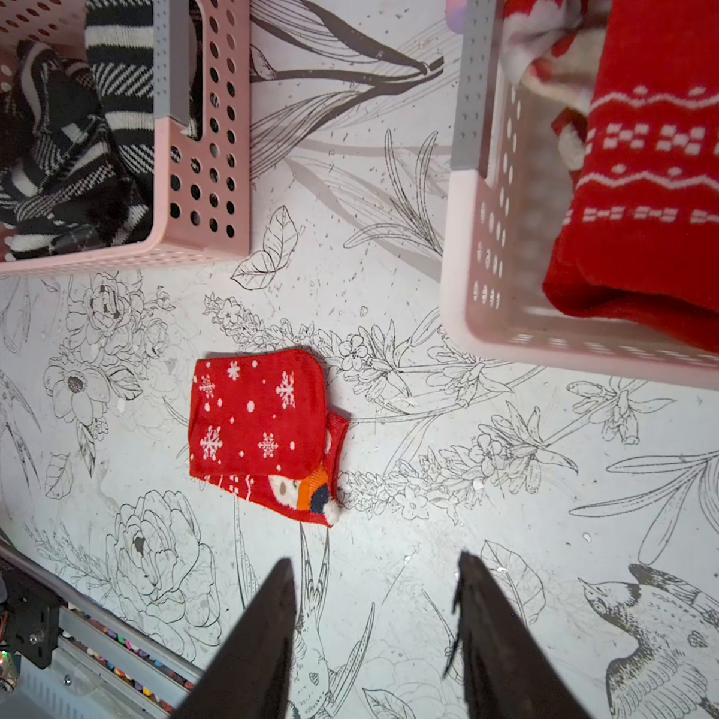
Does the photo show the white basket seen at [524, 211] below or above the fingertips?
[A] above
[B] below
A
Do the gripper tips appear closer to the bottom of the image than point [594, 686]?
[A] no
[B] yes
A
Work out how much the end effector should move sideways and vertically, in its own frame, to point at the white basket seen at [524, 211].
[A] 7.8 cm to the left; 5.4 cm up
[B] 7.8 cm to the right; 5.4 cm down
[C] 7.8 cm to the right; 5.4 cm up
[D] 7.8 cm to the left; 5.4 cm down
C
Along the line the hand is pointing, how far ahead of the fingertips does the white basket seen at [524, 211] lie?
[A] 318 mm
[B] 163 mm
B
